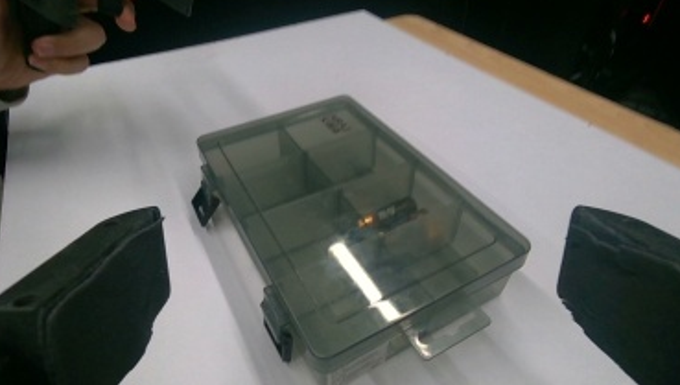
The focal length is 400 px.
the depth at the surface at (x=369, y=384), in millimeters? Close to 210 mm.
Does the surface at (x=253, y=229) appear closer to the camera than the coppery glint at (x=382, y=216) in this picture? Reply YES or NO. YES
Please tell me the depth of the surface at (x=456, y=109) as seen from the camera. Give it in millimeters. Roughly 419 mm.
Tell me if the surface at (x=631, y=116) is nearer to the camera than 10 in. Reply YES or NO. NO
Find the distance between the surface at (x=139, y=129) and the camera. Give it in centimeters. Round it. 39 cm or so.
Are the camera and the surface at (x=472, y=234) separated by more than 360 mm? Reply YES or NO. NO
